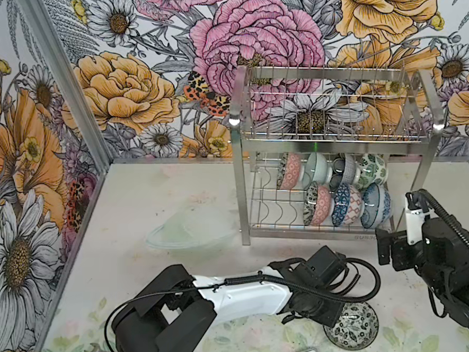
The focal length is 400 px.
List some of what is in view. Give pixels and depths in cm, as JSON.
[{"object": "green leaf pattern bowl", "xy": [370, 169], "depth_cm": 113.7}, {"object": "mint green bowl", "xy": [316, 169], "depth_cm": 104.7}, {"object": "dark navy fan pattern bowl", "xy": [344, 168], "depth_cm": 104.8}, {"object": "blue floral bowl", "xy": [377, 204], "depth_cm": 97.3}]
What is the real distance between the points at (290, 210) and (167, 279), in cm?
58.2
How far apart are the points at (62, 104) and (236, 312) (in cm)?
78.9
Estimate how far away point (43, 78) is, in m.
0.947
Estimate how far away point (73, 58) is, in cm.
99.6
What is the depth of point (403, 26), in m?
0.956
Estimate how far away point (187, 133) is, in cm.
118.9
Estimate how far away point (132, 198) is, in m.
1.137
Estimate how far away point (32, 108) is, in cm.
90.5
